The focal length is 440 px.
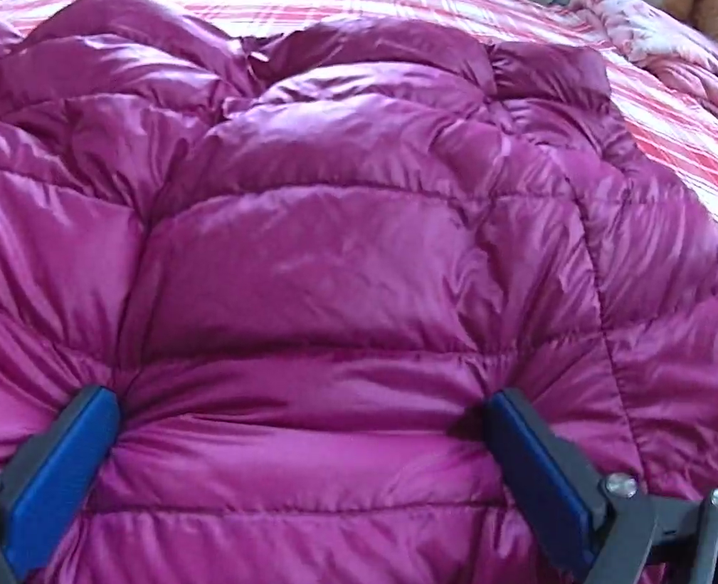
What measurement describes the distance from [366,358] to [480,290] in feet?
0.123

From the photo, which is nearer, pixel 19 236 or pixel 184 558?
pixel 184 558

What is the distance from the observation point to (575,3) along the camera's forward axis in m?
0.931

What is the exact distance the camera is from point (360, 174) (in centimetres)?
12.2

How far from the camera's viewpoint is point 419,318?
0.365 feet

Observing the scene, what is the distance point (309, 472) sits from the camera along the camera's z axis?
0.303 ft

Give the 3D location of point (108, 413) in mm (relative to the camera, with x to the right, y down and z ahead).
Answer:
(-63, 32, 96)

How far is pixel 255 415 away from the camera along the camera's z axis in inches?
3.93

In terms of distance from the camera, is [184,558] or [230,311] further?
[230,311]

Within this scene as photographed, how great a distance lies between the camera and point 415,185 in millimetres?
124

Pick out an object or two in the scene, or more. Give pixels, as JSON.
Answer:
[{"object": "pink folded quilt", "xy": [680, 60]}]

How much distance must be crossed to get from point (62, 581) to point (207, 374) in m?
0.065

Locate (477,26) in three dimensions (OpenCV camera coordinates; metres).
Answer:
(0.182, -0.369, 0.528)

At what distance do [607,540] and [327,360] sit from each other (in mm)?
75

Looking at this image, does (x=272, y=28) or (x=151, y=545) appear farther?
(x=272, y=28)

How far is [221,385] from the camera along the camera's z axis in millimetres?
101

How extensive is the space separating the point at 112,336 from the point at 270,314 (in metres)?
0.047

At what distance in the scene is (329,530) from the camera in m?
0.086
